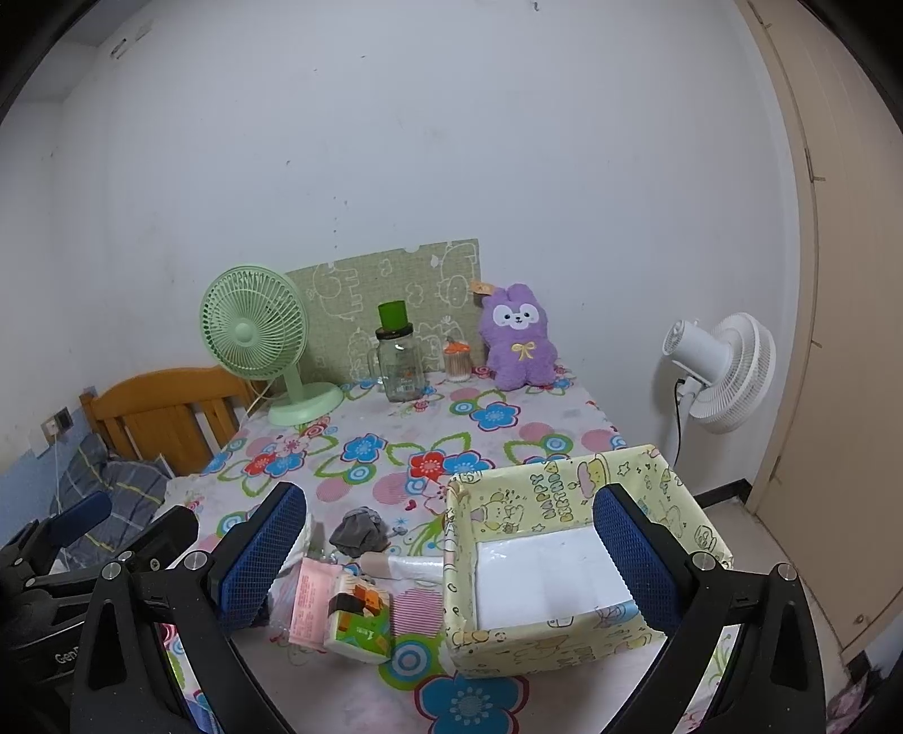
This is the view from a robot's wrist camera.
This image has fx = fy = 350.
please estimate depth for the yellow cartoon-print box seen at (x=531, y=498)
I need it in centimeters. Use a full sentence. Seen from the camera, the yellow cartoon-print box seen at (x=531, y=498) lies at a depth of 29.8 cm.
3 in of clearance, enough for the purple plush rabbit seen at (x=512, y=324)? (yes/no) No
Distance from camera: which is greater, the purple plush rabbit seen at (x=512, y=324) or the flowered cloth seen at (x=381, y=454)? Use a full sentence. When the purple plush rabbit seen at (x=512, y=324) and the flowered cloth seen at (x=381, y=454) are compared by camera distance, the farther is the purple plush rabbit.
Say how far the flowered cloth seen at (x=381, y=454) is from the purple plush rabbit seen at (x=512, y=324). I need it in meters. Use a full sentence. From the flowered cloth seen at (x=381, y=454) to the purple plush rabbit seen at (x=512, y=324) it is 0.342 m.
